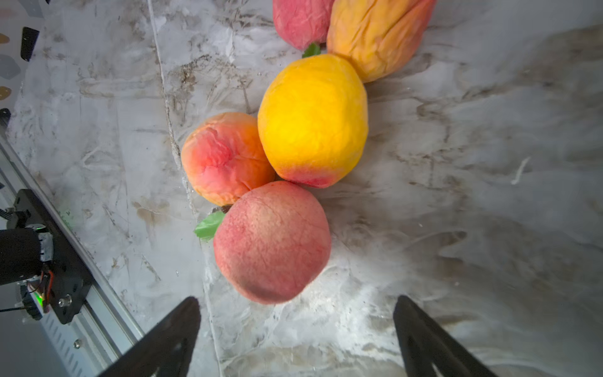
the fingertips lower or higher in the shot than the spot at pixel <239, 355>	higher
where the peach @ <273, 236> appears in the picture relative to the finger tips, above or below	above
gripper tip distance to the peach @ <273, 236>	3.3 cm
